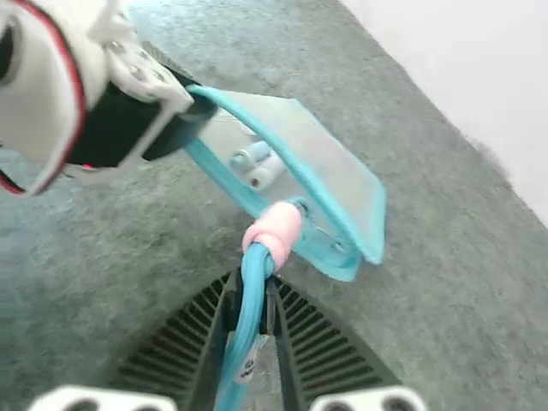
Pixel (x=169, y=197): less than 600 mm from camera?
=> yes
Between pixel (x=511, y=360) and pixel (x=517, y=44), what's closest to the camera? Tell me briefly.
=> Closer: pixel (x=511, y=360)
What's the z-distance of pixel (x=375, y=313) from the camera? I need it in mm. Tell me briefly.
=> 292 mm, roughly.
